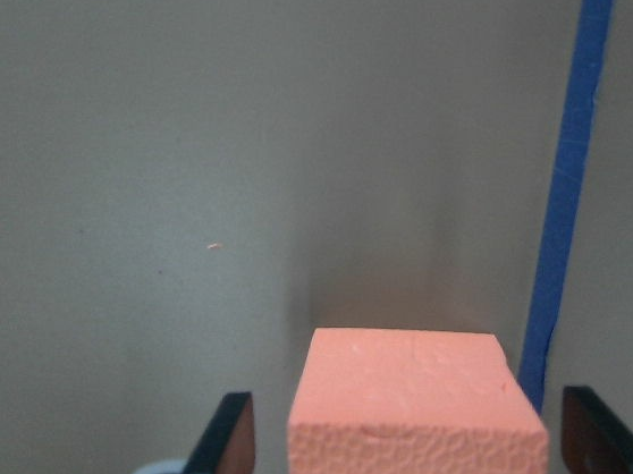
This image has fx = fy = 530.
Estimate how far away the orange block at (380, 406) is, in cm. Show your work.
Actual size ~ 5.7 cm
Edge pixels: (293, 406), (530, 406)
Size in pixels = 530 - 293 = 237 px
Distance = focal length * actual size / size in pixels = 530 * 5.7 / 237 = 12.7 cm
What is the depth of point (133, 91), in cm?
17.3
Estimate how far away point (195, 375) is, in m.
0.18
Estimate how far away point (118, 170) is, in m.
0.18
